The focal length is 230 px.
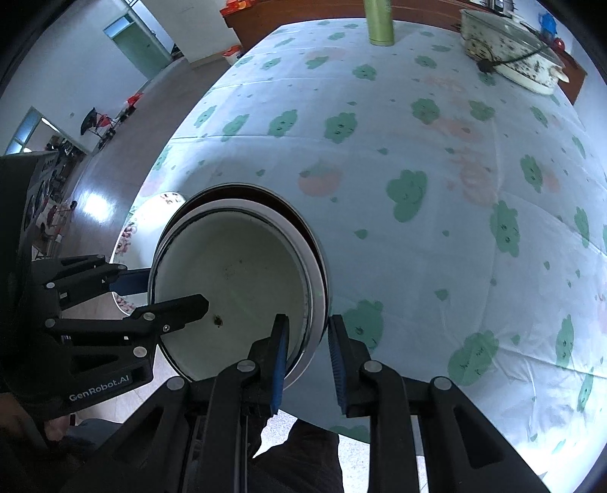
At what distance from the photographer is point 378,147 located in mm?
259

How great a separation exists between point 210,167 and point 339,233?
240 millimetres

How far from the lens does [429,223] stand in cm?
21.9

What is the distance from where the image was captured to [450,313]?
0.624 feet

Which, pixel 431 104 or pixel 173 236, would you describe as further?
pixel 431 104

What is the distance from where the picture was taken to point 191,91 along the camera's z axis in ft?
7.12

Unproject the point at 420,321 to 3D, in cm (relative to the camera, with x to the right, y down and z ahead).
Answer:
(10.9, 5.7, 19.7)

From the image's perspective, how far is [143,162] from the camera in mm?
1943

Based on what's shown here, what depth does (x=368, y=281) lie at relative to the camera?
0.22m

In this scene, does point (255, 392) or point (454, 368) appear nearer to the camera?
point (255, 392)

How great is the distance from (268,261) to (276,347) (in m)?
0.06

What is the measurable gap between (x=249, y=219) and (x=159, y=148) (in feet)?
8.61

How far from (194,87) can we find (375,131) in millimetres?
3276

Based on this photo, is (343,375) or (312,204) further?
(312,204)

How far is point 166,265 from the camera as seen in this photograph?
0.13 meters

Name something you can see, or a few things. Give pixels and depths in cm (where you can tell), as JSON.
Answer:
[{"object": "green door", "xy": [142, 49]}, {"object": "glossy floor", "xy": [106, 189]}, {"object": "cream inner bowl", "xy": [235, 288], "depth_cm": 14.8}, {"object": "lidded speckled pot", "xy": [511, 57]}, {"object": "green cup", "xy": [378, 22]}]

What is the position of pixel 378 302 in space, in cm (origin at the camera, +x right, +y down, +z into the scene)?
(6.9, 3.9, 21.4)

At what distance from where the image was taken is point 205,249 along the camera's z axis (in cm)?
14.3
